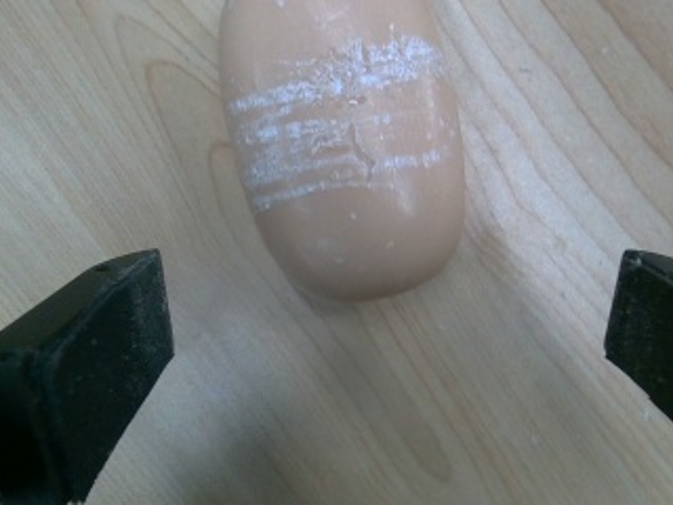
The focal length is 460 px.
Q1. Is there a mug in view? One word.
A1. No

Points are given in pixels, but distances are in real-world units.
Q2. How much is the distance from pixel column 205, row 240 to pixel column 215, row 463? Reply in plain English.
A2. I get 71 mm.

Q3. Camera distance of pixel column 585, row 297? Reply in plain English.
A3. Around 132 mm.

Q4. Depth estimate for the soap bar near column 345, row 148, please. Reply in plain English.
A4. 107 mm or so.

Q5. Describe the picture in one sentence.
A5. A rounded beige object that looks like a bar of soap, with white streaks across it, lies on a light wood-grain surface between two black gripper fingers.

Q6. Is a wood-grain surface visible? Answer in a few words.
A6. Yes, a light one.

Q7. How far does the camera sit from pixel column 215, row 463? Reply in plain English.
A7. It's 147 mm away.

